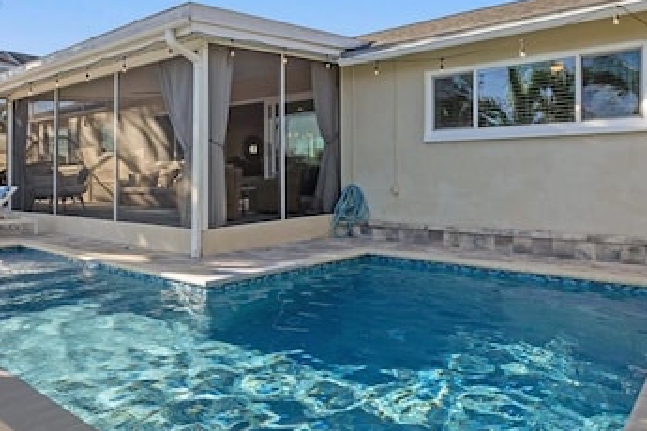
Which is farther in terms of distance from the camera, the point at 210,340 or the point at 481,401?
the point at 210,340

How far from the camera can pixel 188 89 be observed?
26.5 feet

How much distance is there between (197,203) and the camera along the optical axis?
7.98 m

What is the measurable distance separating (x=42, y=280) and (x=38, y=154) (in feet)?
18.3

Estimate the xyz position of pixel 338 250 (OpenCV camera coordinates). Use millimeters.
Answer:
(197, 506, 8572)

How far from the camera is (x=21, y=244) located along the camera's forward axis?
923cm

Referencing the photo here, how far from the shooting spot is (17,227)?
427 inches

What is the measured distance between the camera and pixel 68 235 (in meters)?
10.6

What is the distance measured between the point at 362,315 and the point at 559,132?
438 cm

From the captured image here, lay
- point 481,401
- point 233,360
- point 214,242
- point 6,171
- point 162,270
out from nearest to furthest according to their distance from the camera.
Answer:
point 481,401 < point 233,360 < point 162,270 < point 214,242 < point 6,171

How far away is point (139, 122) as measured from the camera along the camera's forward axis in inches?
362

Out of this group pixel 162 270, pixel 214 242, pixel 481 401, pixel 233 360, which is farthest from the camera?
pixel 214 242

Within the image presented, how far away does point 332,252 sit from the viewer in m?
8.38

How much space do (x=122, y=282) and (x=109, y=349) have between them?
2.48 meters

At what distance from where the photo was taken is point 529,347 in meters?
4.84

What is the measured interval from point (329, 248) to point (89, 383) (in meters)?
5.12

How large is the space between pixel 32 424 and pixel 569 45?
7.99 meters

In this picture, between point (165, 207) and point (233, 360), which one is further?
point (165, 207)

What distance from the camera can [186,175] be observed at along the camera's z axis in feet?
27.2

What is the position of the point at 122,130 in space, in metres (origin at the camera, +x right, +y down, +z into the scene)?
(-3.59, -1.53, 9.49)

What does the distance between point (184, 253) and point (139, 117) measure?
266 centimetres

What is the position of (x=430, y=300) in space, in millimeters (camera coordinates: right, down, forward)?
(1151, 919, 6320)
